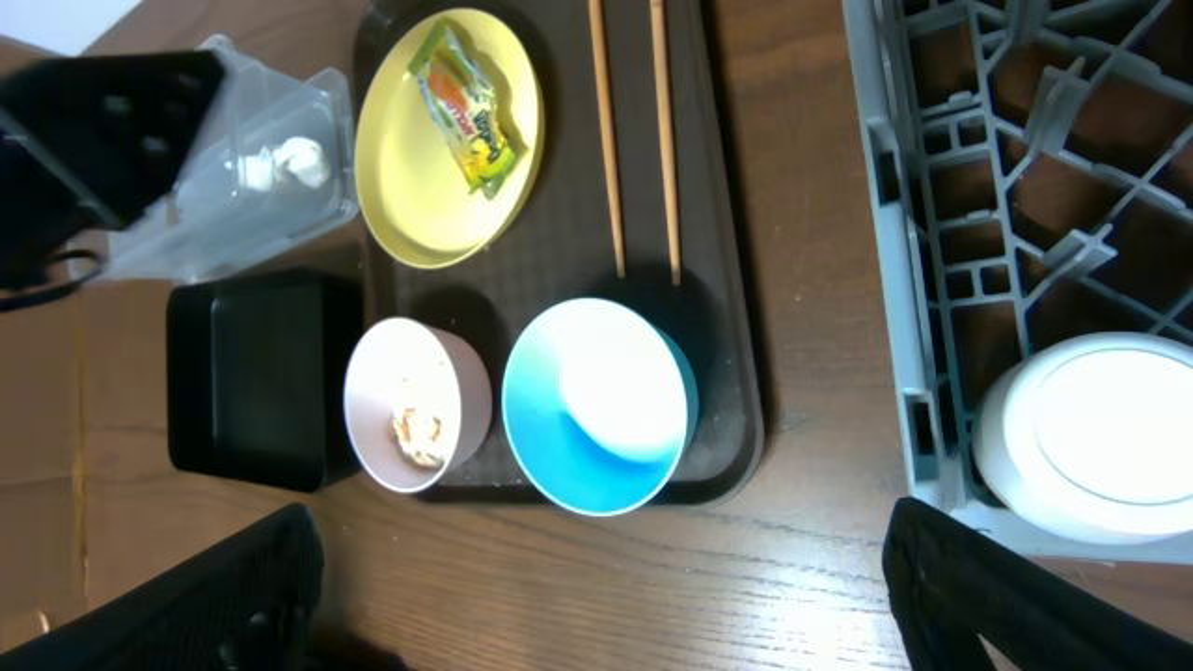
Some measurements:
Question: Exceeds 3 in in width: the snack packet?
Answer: Nope.

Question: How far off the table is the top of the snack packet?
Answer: About 1.0 in.

